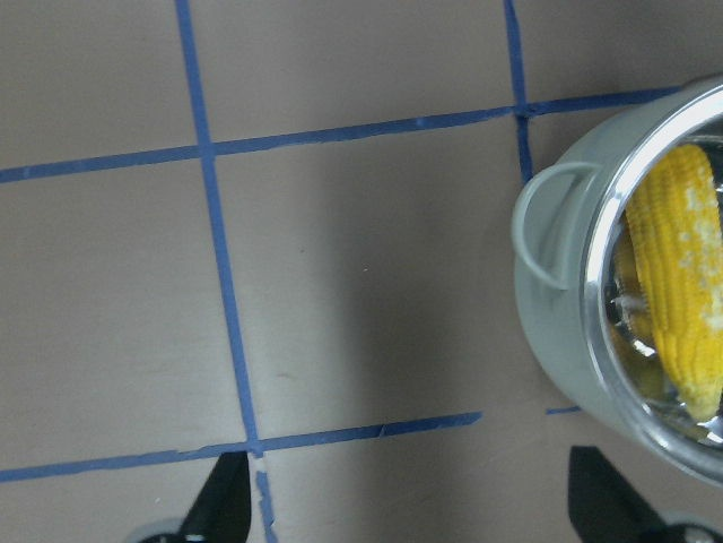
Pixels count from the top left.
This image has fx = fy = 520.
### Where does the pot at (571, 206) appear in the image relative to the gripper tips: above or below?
above

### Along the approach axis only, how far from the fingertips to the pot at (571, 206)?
0.148 metres

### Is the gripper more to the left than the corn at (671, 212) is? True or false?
true

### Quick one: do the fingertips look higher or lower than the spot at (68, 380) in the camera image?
lower

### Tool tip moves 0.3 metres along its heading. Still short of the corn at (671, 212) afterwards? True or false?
false

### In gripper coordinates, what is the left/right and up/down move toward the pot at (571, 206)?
right 0.104 metres and up 0.079 metres

